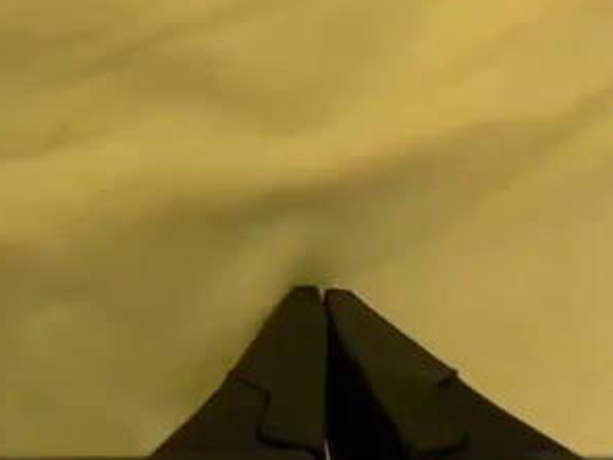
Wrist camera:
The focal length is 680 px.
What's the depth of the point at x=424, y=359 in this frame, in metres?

0.08 metres

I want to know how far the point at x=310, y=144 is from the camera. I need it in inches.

4 inches

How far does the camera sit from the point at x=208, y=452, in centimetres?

6 centimetres

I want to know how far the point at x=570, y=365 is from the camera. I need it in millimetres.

138 millimetres

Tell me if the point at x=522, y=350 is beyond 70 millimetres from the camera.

yep

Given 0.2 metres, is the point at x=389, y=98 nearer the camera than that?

yep

